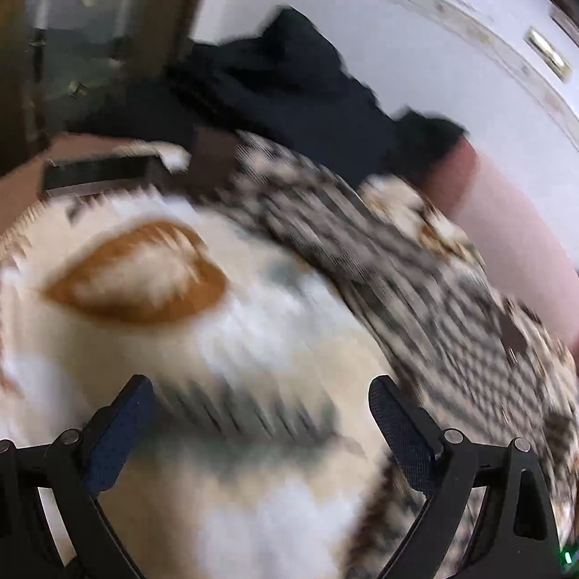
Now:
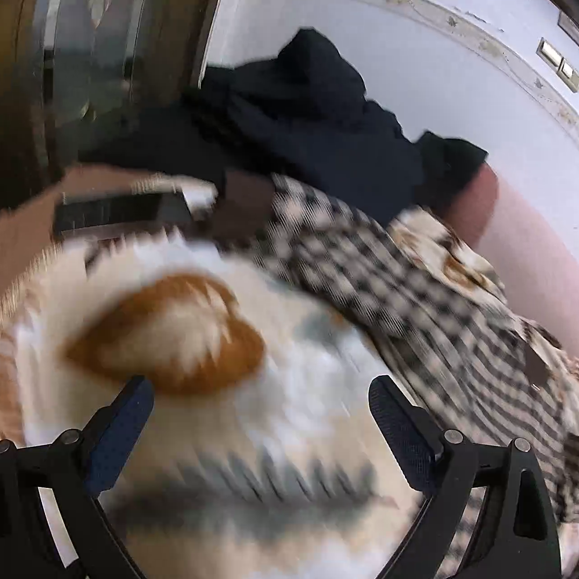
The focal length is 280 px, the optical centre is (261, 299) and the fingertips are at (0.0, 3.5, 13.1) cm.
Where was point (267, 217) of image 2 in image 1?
[232, 168]
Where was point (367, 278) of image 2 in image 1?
[331, 229]
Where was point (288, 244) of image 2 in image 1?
[257, 198]
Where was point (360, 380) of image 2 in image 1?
[322, 321]
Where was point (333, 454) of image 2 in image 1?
[293, 389]
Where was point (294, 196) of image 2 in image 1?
[260, 150]
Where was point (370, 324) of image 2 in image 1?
[333, 269]
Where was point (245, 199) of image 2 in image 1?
[212, 152]
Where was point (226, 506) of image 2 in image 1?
[182, 433]
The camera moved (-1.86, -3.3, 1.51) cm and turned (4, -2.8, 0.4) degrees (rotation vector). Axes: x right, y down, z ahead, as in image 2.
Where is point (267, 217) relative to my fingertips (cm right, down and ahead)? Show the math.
In image 1: (232, 168)
Lens distortion: too large to triangulate
Estimated depth ≈ 22.2 cm
Right of the camera ≈ 0.5 cm
Down from the camera ≈ -6.7 cm
Offset = (right, down, depth) - fingertips = (0.5, -6.7, 22.2) - (0.0, 3.5, 13.1) = (0.5, -10.2, 9.1) cm
Between the fingers? no
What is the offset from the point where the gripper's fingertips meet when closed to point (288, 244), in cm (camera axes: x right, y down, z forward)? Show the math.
In image 1: (257, 198)
Lens distortion: too large to triangulate
Estimated depth ≈ 29.3 cm
Right of the camera ≈ 2.9 cm
Down from the camera ≈ -5.9 cm
Offset = (right, down, depth) - fingertips = (2.9, -5.9, 29.3) - (0.0, 3.5, 13.1) = (2.9, -9.4, 16.2) cm
Between the fingers? no
